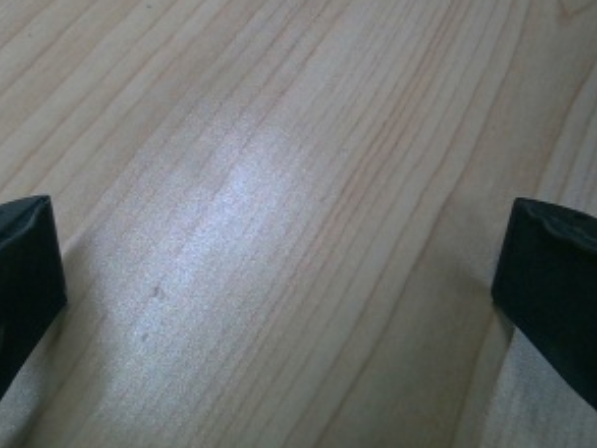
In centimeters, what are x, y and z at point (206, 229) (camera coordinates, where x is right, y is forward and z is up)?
(-2.1, 10.1, -0.1)

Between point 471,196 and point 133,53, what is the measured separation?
96 mm

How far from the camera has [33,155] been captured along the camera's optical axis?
0.10 m

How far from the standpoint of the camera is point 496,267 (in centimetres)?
10.5

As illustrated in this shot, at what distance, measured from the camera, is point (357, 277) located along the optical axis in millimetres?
100

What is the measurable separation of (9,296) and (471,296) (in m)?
0.09

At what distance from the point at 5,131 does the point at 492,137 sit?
0.12 m

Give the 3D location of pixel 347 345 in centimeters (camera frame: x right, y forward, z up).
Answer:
(1.0, 9.5, -2.5)

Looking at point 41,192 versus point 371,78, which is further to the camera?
point 371,78

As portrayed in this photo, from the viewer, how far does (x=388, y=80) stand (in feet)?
0.40

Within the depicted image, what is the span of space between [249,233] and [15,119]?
0.223ft

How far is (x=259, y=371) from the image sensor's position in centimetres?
9.1

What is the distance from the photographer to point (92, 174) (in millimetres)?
103

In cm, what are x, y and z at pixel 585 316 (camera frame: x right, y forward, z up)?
(4.3, 7.2, -1.4)

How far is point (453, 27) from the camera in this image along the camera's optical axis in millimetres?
132

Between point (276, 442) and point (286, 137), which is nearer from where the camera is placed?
point (276, 442)

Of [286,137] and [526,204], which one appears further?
[286,137]

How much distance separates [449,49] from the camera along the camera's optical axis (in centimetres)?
12.9

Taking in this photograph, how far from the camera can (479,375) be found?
9.5cm

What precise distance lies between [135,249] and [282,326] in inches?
1.46
